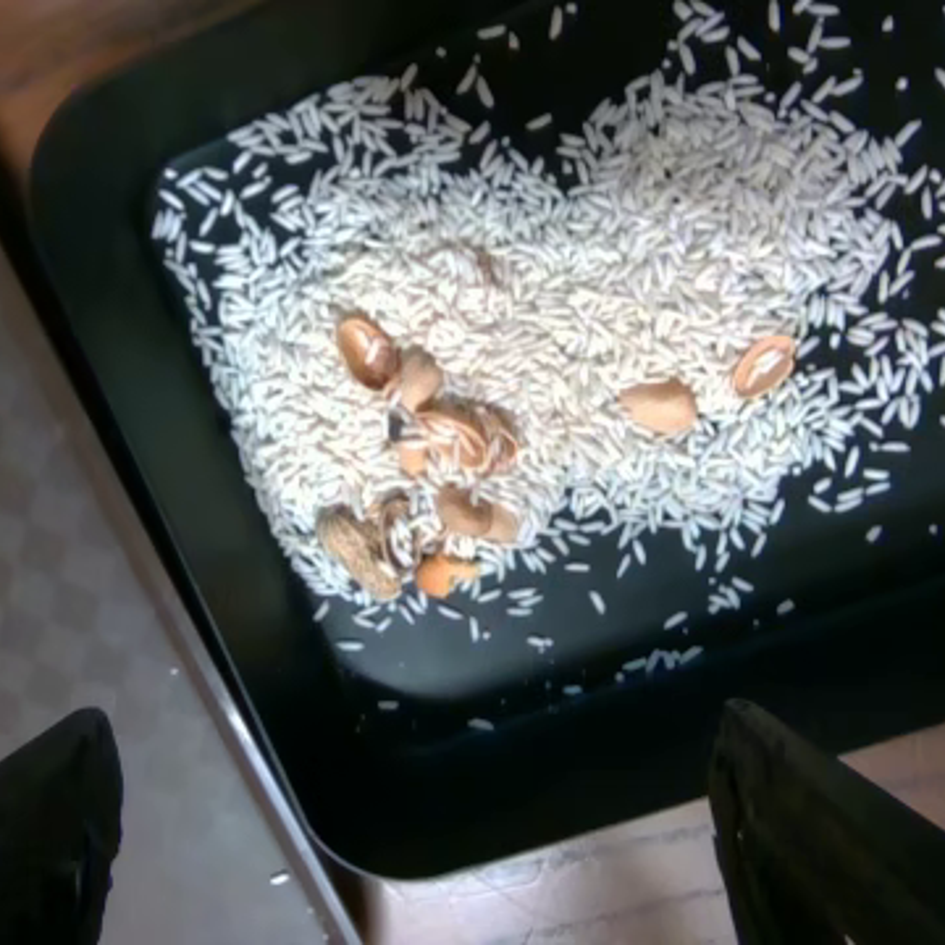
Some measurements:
the black tray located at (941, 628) side relative to gripper (left/right) = Right.
the black tray depth along approach from the jaw tips = 0.102 metres.
